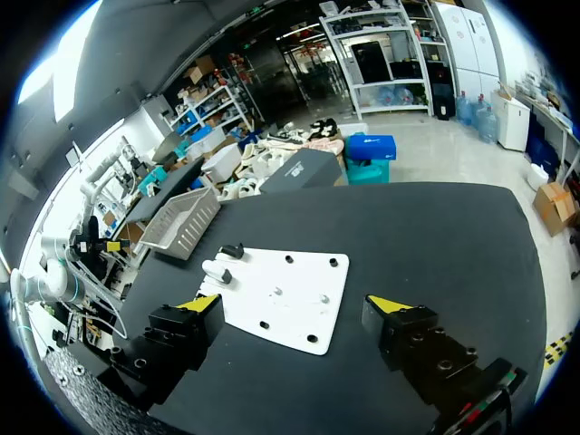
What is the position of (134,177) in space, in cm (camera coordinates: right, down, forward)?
(-124.4, -39.5, 106.9)

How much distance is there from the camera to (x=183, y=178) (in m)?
1.30

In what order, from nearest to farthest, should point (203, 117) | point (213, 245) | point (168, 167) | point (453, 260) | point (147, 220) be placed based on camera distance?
point (453, 260) → point (213, 245) → point (147, 220) → point (168, 167) → point (203, 117)

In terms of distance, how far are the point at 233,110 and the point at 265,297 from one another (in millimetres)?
3781

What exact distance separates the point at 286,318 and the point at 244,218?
0.31 meters

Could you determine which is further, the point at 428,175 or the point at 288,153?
the point at 428,175

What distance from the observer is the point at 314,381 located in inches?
7.52

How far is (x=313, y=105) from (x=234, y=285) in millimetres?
4305

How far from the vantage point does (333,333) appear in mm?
228

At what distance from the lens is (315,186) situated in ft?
2.54

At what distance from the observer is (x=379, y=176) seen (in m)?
1.08

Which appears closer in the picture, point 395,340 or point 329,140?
point 395,340

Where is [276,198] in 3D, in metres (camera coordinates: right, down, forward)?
(-0.045, -0.075, 0.492)

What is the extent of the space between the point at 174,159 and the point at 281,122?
2.38 meters

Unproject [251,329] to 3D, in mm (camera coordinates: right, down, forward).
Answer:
(-68, 164, 271)

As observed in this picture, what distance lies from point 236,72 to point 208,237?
11.478ft

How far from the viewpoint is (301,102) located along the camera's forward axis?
3.69 metres

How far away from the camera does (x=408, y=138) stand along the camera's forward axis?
1.77m

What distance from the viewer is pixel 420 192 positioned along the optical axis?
31.7cm

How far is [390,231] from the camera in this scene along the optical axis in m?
0.30

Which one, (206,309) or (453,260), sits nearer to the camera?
(206,309)

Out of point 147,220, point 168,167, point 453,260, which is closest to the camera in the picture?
point 453,260

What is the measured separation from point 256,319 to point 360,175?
1097mm
